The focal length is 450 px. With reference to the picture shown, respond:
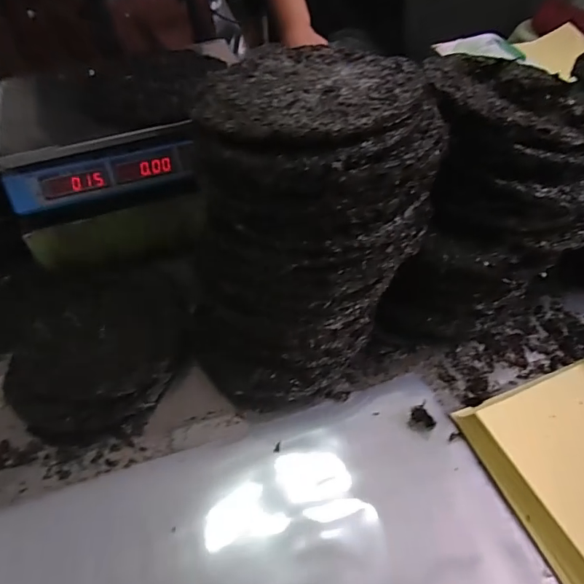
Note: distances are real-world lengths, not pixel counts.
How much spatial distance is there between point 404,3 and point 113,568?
2.49m

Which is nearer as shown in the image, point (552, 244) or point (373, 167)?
point (373, 167)

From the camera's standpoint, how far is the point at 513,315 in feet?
1.89

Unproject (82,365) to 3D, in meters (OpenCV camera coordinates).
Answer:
(-0.245, 0.087, 0.532)

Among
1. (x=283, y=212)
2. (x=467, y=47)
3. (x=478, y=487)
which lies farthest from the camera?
(x=467, y=47)

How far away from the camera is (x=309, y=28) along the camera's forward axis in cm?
80.7

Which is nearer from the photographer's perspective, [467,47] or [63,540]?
[63,540]

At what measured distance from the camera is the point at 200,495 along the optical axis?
45.3cm

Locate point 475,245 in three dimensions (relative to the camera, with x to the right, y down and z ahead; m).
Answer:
(0.186, -0.047, 0.461)

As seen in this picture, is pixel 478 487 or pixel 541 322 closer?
pixel 478 487

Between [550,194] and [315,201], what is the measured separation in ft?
0.74

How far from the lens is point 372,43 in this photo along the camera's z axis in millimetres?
2463

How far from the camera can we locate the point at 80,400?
1.690 ft

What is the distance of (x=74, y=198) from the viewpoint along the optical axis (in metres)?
0.59

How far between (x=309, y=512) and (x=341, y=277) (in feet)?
0.75

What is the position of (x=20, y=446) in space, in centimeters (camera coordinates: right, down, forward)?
(-30.0, 17.0, 50.2)

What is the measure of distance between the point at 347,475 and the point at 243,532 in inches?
4.56

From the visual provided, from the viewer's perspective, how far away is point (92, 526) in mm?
425

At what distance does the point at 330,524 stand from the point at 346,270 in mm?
238

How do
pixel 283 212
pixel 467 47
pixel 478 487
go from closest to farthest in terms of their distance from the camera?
pixel 283 212
pixel 478 487
pixel 467 47

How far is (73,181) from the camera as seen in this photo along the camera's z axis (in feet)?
1.86

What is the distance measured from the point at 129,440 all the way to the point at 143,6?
68.9 centimetres

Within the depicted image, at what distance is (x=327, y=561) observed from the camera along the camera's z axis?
415mm
